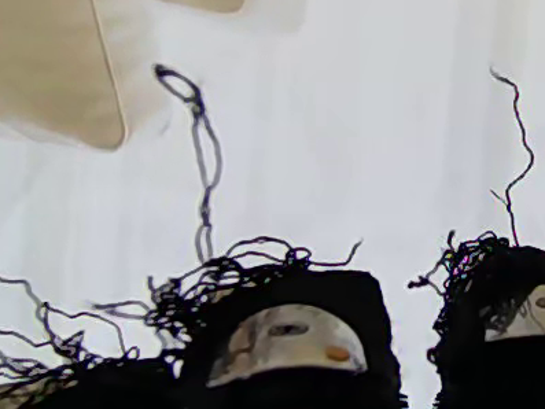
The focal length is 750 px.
Prompt: Now find how far the surface at column 294, row 250 is from the surface at column 146, row 238. Roughly is fine. Spell it out.
Response: Eleven centimetres

Prompt: is the surface at column 135, row 99 closer than 20 centimetres to the camera
Response: No

Prompt: Taking 110 centimetres as the threshold, is the surface at column 444, row 139 beyond it from the camera?
Response: No

Prompt: Compared with the surface at column 504, row 227, is the surface at column 146, row 238 closer to the camera?
Response: Yes

